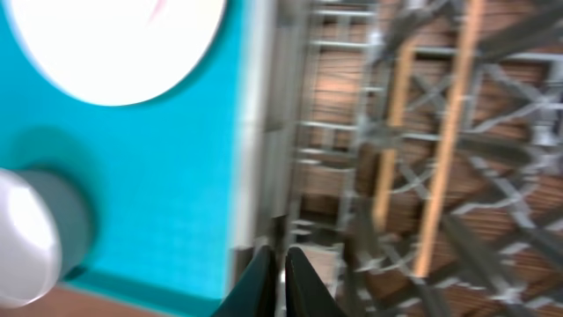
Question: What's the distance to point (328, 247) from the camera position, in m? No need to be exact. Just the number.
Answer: 0.20

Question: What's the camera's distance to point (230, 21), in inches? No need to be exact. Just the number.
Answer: 8

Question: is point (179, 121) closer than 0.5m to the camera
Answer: Yes.

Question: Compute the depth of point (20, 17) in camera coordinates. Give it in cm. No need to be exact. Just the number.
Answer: 23

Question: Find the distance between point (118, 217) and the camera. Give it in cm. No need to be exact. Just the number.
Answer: 26

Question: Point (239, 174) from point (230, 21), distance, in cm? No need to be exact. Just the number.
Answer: 14

